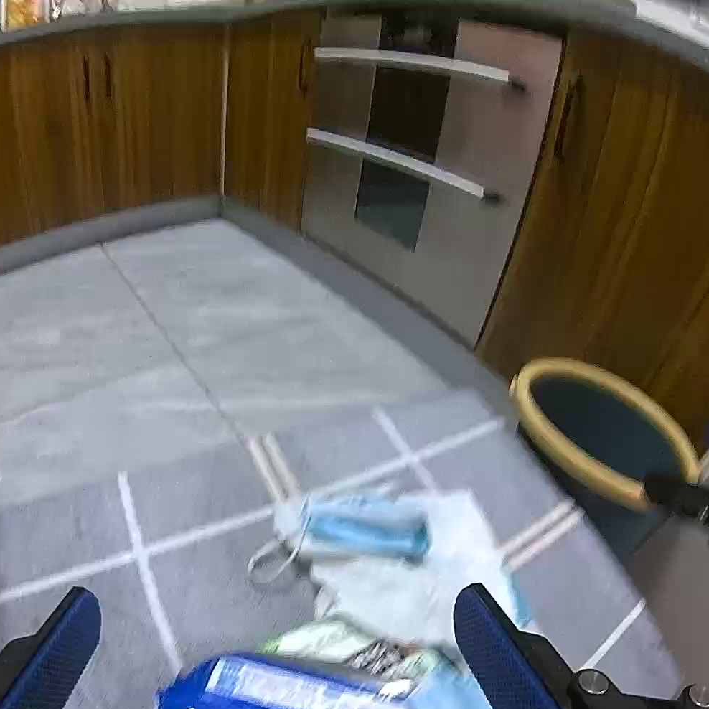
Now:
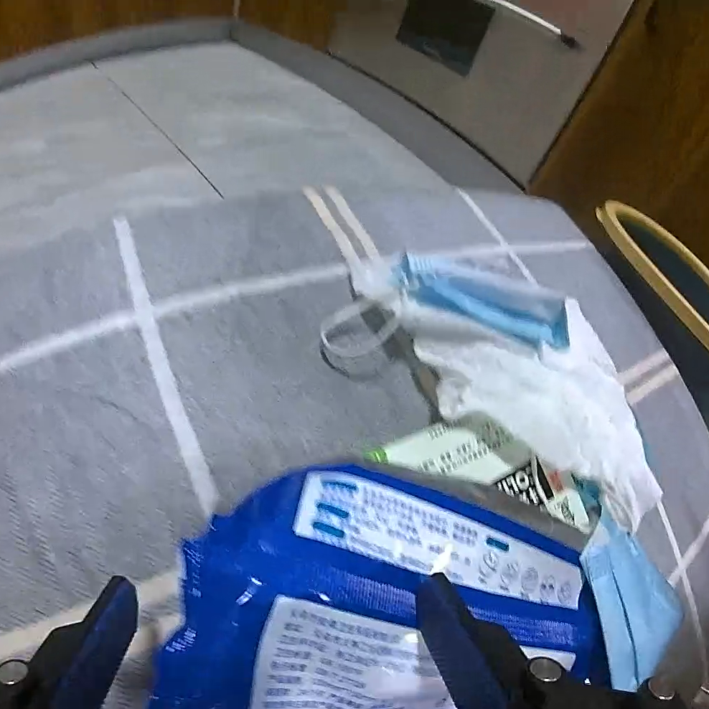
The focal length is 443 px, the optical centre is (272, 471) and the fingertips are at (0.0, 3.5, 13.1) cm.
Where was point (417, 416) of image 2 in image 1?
[312, 613]
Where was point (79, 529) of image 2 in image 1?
[103, 684]
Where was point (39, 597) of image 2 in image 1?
out of view
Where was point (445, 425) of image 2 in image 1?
[321, 621]
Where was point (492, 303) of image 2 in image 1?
[366, 530]
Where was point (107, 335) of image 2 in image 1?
[117, 566]
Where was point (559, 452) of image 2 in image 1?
[405, 631]
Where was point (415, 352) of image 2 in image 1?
[311, 571]
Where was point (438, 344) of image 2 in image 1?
[326, 564]
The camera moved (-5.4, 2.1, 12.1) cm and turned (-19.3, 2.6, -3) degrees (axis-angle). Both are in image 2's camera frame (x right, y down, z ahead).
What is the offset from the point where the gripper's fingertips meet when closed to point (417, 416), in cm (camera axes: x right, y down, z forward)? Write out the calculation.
Match in image 1: (312, 613)
Lens distortion: small
Corrected for the turn = (312, 613) rotated by (19.3, -2.6, 3) degrees = (287, 460)
Disparity in x = 287 − 417 = -130 px
Pixels from centre = 287 − 272 = 15 px
Depth = (focal length × move right − pixels from centre × move ahead) ÷ disparity = (443 × (-5.4) − 15 × 12.1) ÷ (-130) = (-2392.2 − 181.5) ÷ (-130) = -2573.7 ÷ (-130) = 19.8 cm
Right of the camera ≈ 6.7 cm
Down from the camera ≈ -2.6 cm
Offset = (right, down, depth) − fingertips = (6.7, -2.6, 19.8) − (0.0, 3.5, 13.1) = (6.7, -6.1, 6.7) cm
Between the fingers? no
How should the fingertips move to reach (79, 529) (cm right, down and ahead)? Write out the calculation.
Match in image 1: (103, 684)
Lens distortion: too large to triangulate
Estimated depth ≈ 15.3 cm
Right of the camera ≈ -7.2 cm
Down from the camera ≈ 2.1 cm
Offset = (right, down, depth) − fingertips = (-7.2, 2.1, 15.3) − (0.0, 3.5, 13.1) = (-7.2, -1.4, 2.2) cm
Between the fingers? no
